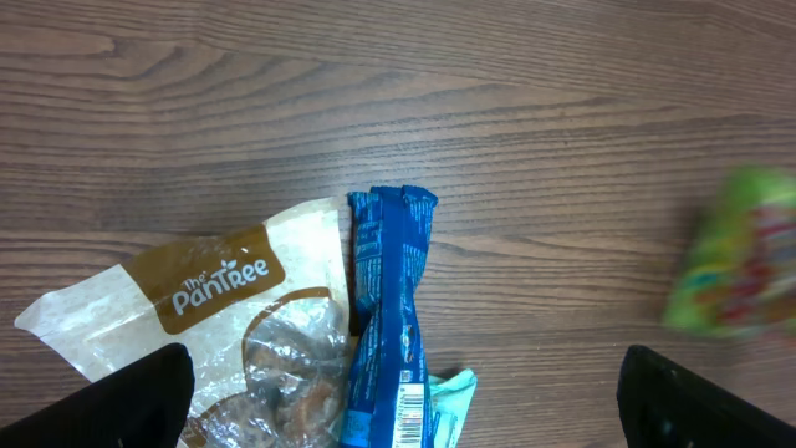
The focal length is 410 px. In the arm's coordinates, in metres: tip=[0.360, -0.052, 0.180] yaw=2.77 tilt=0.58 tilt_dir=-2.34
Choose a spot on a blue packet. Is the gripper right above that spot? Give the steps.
Blue packet: pixel (388, 422)
Where the gripper would land: (333, 299)
Offset right in the image ≈ 0.026 m
Offset up in the image ≈ -0.061 m
Image right, in the arm's axes = (cos(yaw), sin(yaw)) = (cos(2.77), sin(2.77)) = (-0.932, 0.363)
Image up, in the arm's axes = (-sin(yaw), cos(yaw)) = (-0.363, -0.932)
Move = offset right × image right + offset up × image up = 0.026 × (-0.932, 0.363) + (-0.061) × (-0.363, -0.932) = (-0.002, 0.066) m
New position = tip + move = (0.360, -0.052) + (-0.002, 0.066) = (0.358, 0.014) m
Distance to move = √((-0.002)² + 0.066²) = 0.066 m
Lined up (within 0.02 m)? 0.066 ≥ 0.02, so no
